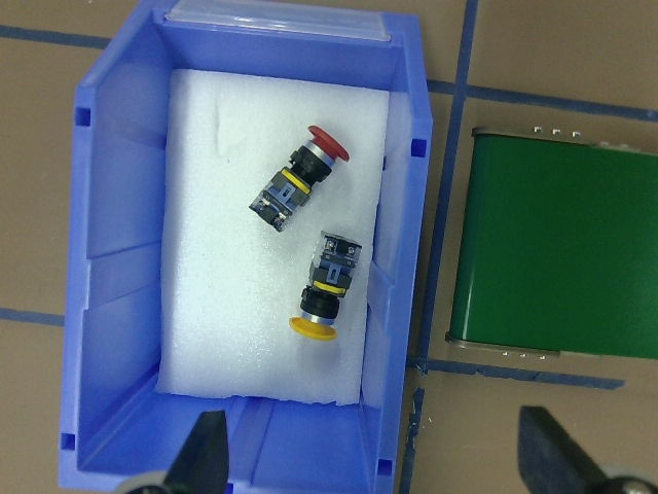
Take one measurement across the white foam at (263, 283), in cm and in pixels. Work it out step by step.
Real size ≈ 25.6 cm
Edges: (254, 395), (280, 79)
Size in the image = √((280 − 254)² + (395 − 79)²) = 317 px
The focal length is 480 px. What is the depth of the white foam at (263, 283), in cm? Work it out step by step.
Depth = focal length × real size ÷ size in the image = 480 × 25.6 ÷ 317 = 38.8 cm
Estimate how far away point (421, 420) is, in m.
0.431
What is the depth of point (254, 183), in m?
0.382
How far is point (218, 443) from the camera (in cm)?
13.5
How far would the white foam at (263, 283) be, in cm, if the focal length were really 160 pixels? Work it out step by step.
Depth = focal length × real size ÷ size in the image = 160 × 25.6 ÷ 317 = 12.9 cm
